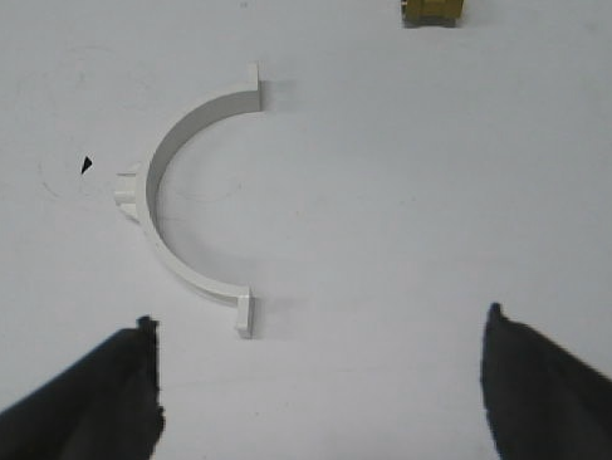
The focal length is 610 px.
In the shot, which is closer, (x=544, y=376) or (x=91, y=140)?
(x=544, y=376)

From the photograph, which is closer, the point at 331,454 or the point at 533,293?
the point at 331,454

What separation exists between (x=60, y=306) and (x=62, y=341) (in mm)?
18

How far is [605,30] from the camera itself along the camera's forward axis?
0.375m

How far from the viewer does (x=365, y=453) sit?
28.4 cm

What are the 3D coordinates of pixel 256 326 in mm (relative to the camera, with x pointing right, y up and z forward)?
(-24, -48, 307)

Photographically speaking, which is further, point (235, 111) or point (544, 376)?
point (235, 111)

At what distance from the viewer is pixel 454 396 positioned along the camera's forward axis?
293 mm

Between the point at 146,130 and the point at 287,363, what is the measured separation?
15.5 cm

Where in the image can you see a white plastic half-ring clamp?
(148,194)

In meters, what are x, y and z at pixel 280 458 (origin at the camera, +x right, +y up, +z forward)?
(-0.011, -0.104, 0.284)

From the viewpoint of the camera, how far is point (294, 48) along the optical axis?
37.2cm

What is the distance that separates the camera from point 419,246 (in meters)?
0.322

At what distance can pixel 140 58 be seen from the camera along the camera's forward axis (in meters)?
0.370

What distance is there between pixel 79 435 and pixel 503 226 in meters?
0.276

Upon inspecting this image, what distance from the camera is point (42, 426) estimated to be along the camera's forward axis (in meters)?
0.084

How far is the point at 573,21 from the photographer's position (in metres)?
0.378

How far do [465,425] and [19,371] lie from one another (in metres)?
0.212
